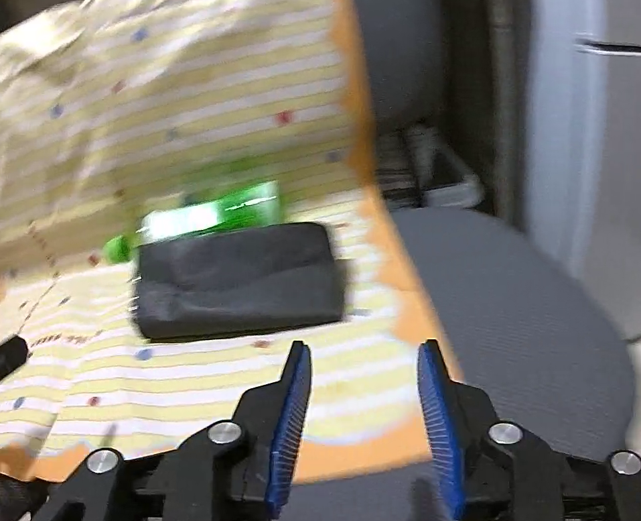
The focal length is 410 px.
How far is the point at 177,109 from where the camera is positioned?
40.2cm

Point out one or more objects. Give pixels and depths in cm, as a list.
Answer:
- bottle [216,214]: 40.9 cm
- pouch [239,280]: 32.7 cm

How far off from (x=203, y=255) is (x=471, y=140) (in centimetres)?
56.6

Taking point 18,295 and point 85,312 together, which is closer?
point 85,312

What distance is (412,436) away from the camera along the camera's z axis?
0.699 feet

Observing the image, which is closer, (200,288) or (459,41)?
(200,288)

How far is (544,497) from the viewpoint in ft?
0.18

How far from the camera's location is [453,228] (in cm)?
37.9

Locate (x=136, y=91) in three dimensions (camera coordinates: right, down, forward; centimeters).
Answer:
(-20.3, -17.9, 39.0)

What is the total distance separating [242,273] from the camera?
32.9 cm

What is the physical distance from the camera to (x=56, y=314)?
39.5 centimetres

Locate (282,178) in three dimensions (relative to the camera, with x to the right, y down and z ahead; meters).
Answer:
(-0.043, -0.092, 0.457)

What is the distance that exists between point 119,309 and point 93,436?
0.16m

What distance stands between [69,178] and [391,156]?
39.2cm

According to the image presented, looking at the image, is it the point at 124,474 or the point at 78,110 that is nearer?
the point at 124,474

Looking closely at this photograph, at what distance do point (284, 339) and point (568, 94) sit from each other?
49.2 cm

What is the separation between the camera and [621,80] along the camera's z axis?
1.239 ft

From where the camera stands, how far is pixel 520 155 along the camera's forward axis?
0.65m
